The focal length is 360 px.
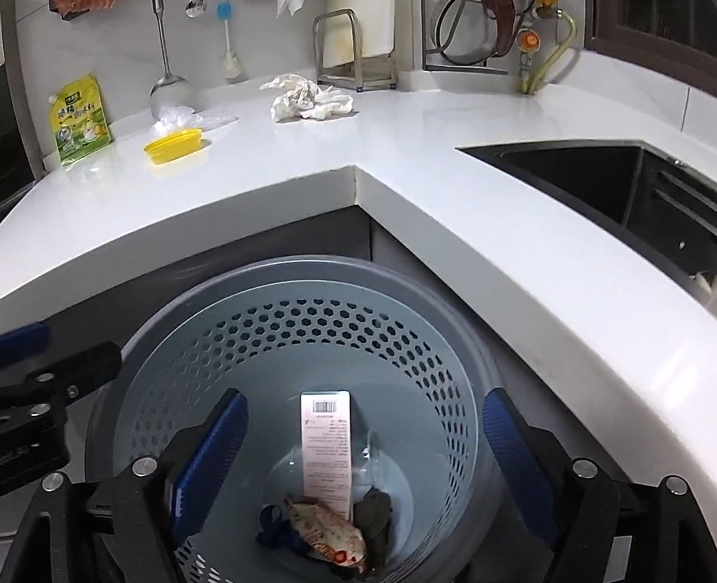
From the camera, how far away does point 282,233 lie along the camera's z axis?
10.98 inches

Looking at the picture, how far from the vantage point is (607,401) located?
111 mm

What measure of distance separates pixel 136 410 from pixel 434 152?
31.7 centimetres

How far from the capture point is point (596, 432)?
0.12 m

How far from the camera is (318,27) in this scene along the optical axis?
0.62m

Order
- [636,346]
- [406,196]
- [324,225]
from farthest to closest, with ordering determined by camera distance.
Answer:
[324,225] > [406,196] > [636,346]

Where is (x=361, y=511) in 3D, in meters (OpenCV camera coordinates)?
(0.002, 0.226, 0.315)

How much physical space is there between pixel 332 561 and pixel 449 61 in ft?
2.48

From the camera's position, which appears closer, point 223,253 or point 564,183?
point 223,253

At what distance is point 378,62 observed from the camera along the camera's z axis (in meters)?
0.55

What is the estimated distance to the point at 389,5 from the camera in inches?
16.80

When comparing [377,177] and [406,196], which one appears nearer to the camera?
[406,196]

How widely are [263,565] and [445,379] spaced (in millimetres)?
263

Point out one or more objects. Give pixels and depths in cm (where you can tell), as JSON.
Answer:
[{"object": "white barcode box", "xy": [327, 441], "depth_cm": 34.6}, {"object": "yellow lid", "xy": [174, 145], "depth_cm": 32.9}, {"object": "blue scrap", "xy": [272, 522], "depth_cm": 31.8}, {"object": "green-yellow pouch", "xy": [79, 121]}, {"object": "sink", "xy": [583, 181], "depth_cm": 35.8}, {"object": "red-and-white snack wrapper", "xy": [332, 533], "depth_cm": 29.0}]

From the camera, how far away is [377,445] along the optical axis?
360 millimetres

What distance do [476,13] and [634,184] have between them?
38.4cm

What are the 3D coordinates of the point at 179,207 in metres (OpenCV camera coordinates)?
(-0.131, -0.063, 0.232)

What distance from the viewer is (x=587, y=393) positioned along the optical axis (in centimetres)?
12.1
